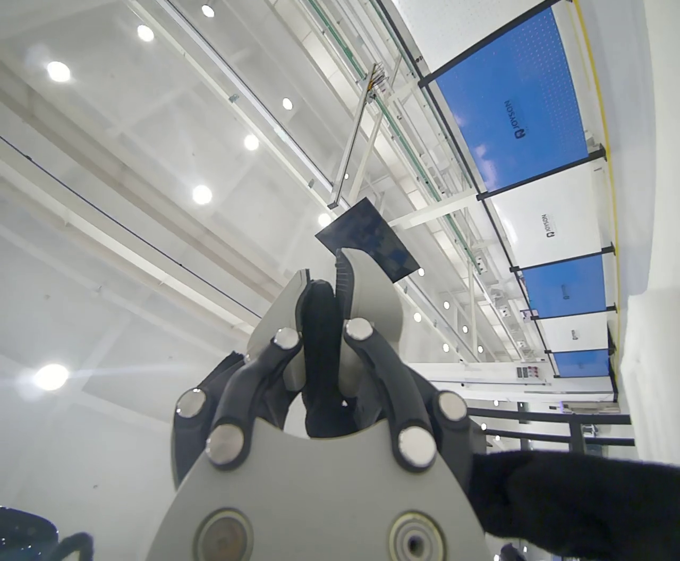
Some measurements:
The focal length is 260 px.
How far is pixel (235, 107) to pixel (98, 106)?
[A] 1.4 meters [B] 2.7 meters [C] 9.4 meters [D] 5.0 meters
A

how far away is pixel (98, 106) from the camera in this shot
[A] 2.5 meters [B] 1.2 meters
A

Is it pixel (582, 361) or pixel (76, 75) that's closer to the camera?
[A] pixel (582, 361) [B] pixel (76, 75)
B

i need the depth for pixel (110, 117)
[A] 2.6 meters [B] 9.3 meters [C] 6.1 meters [D] 4.0 meters
A

Is pixel (235, 107) more than 1 meter from where the picture was taken?
[A] Yes [B] No
A

